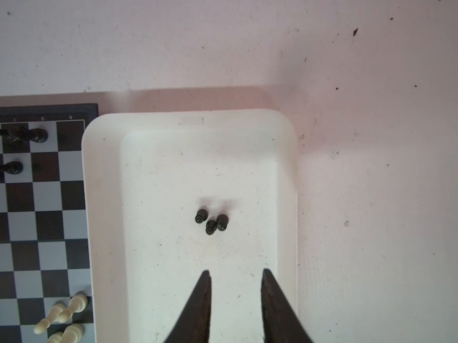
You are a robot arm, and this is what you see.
**Question:** If this photo were cropped to just its left half, would most of the black pawn at <12, 167> survive the crop?
[a] yes
[b] no
**Answer:** a

**Question:** Relative to the black pawn at <12, 167>, is a leftward gripper move in the camera view a move toward or away from it?
[a] away from
[b] toward
**Answer:** b

